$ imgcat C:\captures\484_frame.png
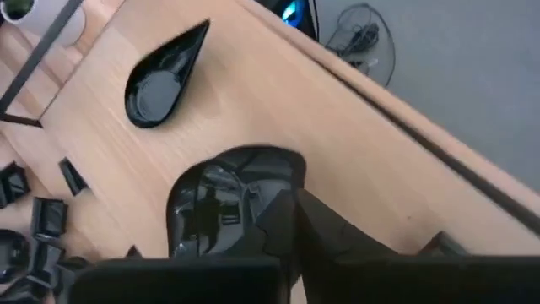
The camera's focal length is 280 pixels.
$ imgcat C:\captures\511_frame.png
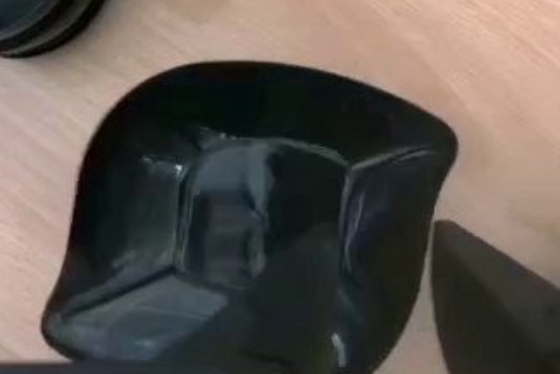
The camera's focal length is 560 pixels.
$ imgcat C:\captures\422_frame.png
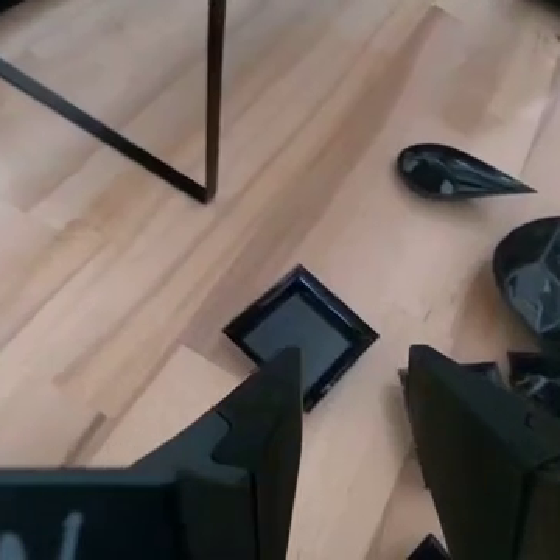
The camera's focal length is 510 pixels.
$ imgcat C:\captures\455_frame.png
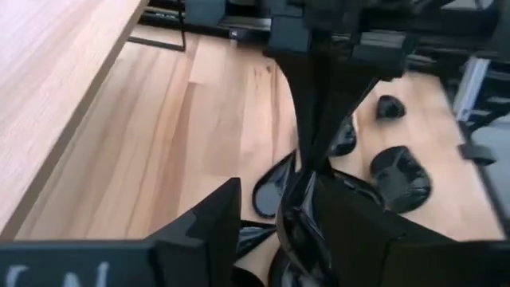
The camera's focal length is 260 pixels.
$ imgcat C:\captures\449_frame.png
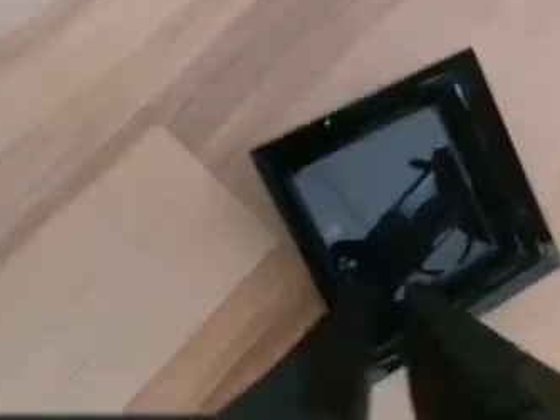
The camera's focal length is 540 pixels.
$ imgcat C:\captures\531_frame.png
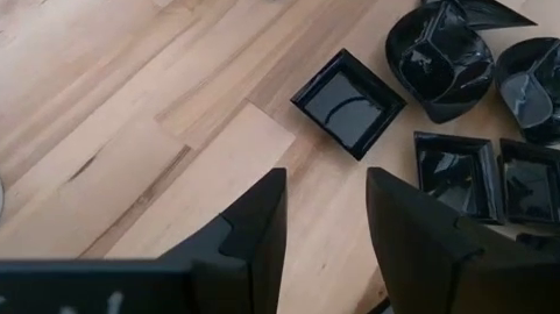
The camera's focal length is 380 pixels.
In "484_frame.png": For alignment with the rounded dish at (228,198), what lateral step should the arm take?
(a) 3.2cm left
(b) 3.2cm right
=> a
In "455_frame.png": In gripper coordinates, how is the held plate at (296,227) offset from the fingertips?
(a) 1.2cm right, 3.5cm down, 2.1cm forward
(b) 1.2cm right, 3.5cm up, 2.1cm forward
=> a
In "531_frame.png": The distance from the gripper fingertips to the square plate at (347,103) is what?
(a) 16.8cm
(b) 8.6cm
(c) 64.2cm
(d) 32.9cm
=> a
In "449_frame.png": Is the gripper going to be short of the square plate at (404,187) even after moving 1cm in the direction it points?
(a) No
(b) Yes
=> b
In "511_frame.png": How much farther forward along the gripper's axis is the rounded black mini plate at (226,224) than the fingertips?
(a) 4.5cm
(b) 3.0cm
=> b
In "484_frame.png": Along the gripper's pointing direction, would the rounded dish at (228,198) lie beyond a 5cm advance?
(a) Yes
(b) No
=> b
